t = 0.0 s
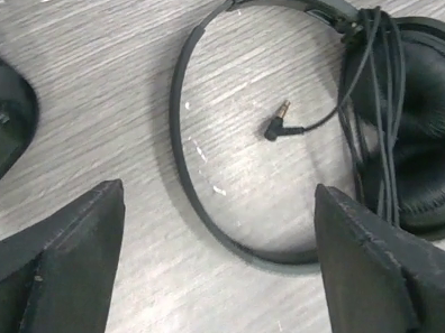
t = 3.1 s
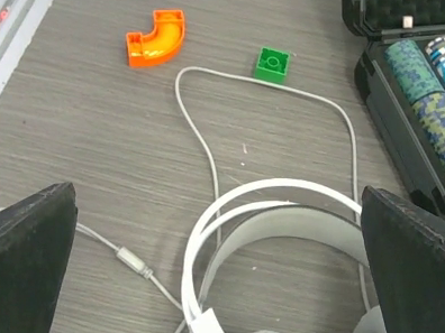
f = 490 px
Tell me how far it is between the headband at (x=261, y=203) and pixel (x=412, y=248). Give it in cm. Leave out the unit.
31.6
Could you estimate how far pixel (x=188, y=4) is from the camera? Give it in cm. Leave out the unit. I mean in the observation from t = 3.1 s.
56.6
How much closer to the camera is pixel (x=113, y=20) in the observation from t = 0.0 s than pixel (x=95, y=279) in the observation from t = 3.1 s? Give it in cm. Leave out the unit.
14.0
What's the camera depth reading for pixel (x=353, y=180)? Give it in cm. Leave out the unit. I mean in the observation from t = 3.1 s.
47.4
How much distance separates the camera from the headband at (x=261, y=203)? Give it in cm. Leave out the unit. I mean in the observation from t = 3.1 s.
42.6
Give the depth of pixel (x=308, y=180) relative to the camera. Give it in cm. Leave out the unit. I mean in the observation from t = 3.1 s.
46.9
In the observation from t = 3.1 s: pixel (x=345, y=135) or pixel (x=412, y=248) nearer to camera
pixel (x=412, y=248)
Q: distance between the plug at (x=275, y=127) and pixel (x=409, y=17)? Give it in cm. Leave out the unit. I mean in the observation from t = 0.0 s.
9.4
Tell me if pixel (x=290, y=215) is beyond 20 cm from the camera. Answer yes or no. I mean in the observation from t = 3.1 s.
yes
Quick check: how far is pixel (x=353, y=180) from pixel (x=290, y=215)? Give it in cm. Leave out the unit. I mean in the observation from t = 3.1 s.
9.5
